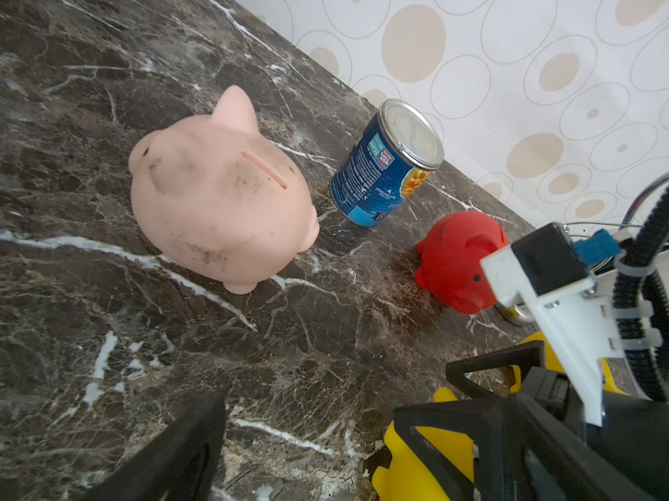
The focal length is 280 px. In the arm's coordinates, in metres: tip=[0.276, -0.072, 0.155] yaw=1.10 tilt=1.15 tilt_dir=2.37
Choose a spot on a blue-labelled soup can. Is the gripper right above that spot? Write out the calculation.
Blue-labelled soup can: pixel (397, 153)
Where the gripper would land: (247, 432)
Offset right in the image ~ 0.066 m
Offset up in the image ~ 0.208 m
Image right, in the arm's axes = (cos(yaw), sin(yaw)) = (cos(1.10), sin(1.10)) = (0.454, 0.891)
Image up, in the arm's axes = (-sin(yaw), cos(yaw)) = (-0.891, 0.454)
Move = offset right * image right + offset up * image up = 0.066 * (0.454, 0.891) + 0.208 * (-0.891, 0.454) = (-0.155, 0.153) m
Target = tip + move = (0.276, -0.072) + (-0.155, 0.153) = (0.121, 0.081) m
Length of the move = sqrt((-0.155)**2 + 0.153**2) = 0.218 m
Lined up (within 0.02 m)? 0.218 >= 0.02, so no
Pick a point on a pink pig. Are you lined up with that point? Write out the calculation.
Pink pig: pixel (221, 204)
Where the gripper would land: (247, 432)
Offset right in the image ~ -0.060 m
Offset up in the image ~ 0.098 m
Image right, in the arm's axes = (cos(yaw), sin(yaw)) = (cos(1.10), sin(1.10)) = (0.454, 0.891)
Image up, in the arm's axes = (-sin(yaw), cos(yaw)) = (-0.891, 0.454)
Move = offset right * image right + offset up * image up = -0.060 * (0.454, 0.891) + 0.098 * (-0.891, 0.454) = (-0.115, -0.009) m
Target = tip + move = (0.276, -0.072) + (-0.115, -0.009) = (0.161, -0.081) m
Length of the move = sqrt((-0.115)**2 + (-0.009)**2) = 0.115 m
Lined up (within 0.02 m)? 0.115 >= 0.02, so no
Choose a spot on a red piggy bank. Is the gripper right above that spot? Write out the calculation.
Red piggy bank: pixel (467, 235)
Where the gripper would land: (247, 432)
Offset right in the image ~ 0.174 m
Offset up in the image ~ 0.172 m
Image right, in the arm's axes = (cos(yaw), sin(yaw)) = (cos(1.10), sin(1.10)) = (0.454, 0.891)
Image up, in the arm's axes = (-sin(yaw), cos(yaw)) = (-0.891, 0.454)
Move = offset right * image right + offset up * image up = 0.174 * (0.454, 0.891) + 0.172 * (-0.891, 0.454) = (-0.074, 0.233) m
Target = tip + move = (0.276, -0.072) + (-0.074, 0.233) = (0.202, 0.161) m
Length of the move = sqrt((-0.074)**2 + 0.233**2) = 0.244 m
Lined up (within 0.02 m)? 0.244 >= 0.02, so no
